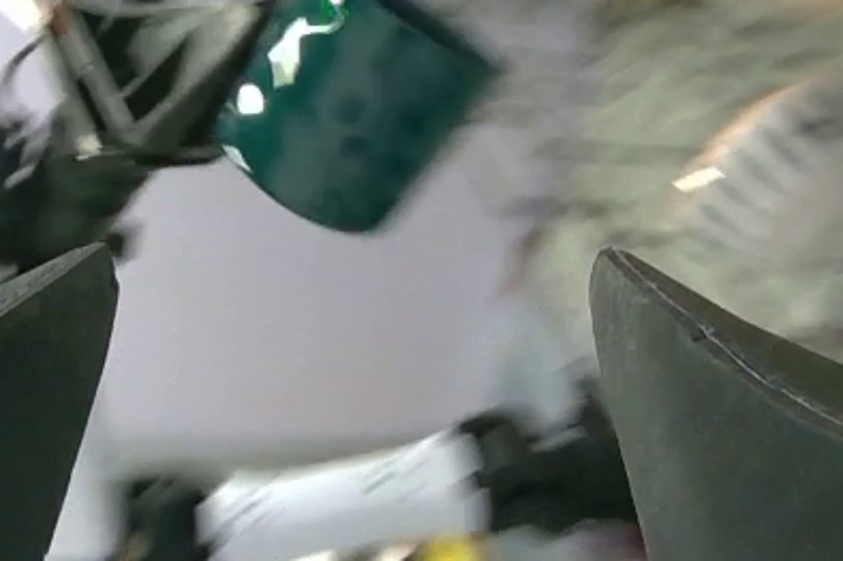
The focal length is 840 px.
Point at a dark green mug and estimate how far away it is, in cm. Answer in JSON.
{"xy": [358, 84], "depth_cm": 28.4}
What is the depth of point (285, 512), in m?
0.599
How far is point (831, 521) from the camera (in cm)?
6.9
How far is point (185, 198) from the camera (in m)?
0.818
